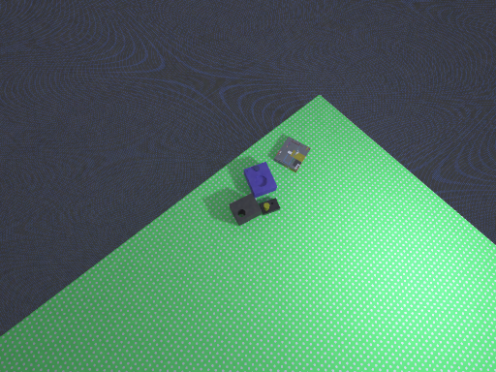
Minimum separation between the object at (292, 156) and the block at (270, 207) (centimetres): 14.0
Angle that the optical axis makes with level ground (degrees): 68
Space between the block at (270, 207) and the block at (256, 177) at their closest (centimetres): 3.2
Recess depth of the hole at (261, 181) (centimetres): 1.1
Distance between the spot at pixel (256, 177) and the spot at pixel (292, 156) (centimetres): 18.0
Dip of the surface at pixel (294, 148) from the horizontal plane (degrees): 0
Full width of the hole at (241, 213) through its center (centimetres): 2.9
